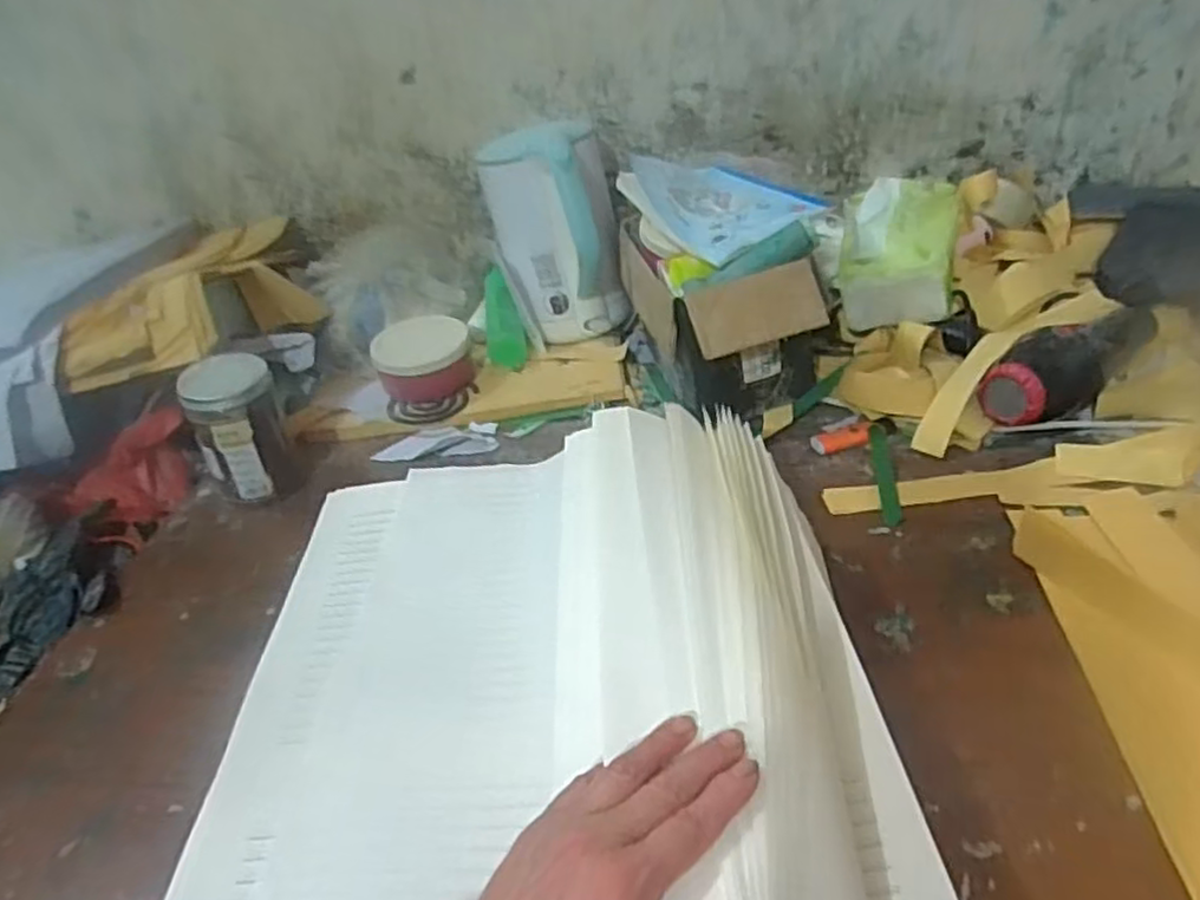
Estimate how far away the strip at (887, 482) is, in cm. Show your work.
Endpoints: (875, 422), (894, 528)
Real size: about 9.9 cm
Size in the image = sqrt((894 - 875)^2 + (528 - 422)^2) = 108 px
Focal length: about 790 px
Depth = focal length * real size / size in the image = 790 * 9.9 / 108 = 72.4 cm
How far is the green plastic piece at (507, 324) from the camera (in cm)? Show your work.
Endpoints: (498, 266), (504, 368)
Real size: about 12.8 cm
Size in the image = sqrt((504 - 498)^2 + (368 - 266)^2) = 102 px
Depth = focal length * real size / size in the image = 790 * 12.8 / 102 = 99.1 cm
